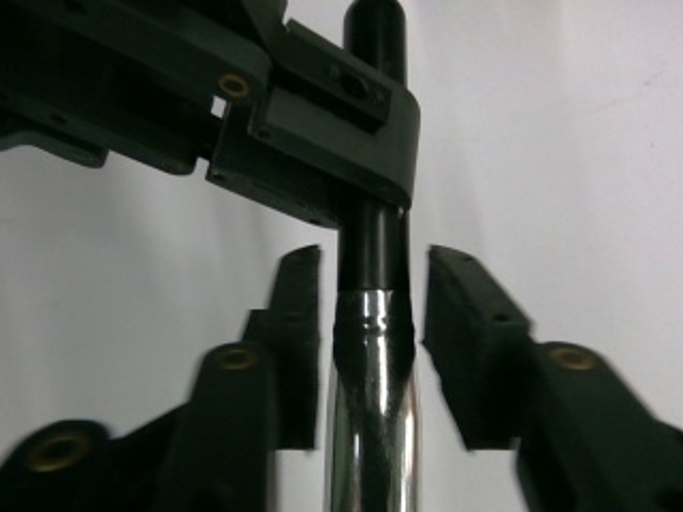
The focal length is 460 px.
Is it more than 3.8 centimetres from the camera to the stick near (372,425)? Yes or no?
Yes
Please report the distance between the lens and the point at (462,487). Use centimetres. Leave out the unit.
23.4
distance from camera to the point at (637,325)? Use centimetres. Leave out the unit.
26.6
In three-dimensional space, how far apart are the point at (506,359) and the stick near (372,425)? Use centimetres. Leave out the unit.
2.7
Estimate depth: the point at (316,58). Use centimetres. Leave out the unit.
8.2
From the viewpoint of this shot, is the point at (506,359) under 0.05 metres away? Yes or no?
No
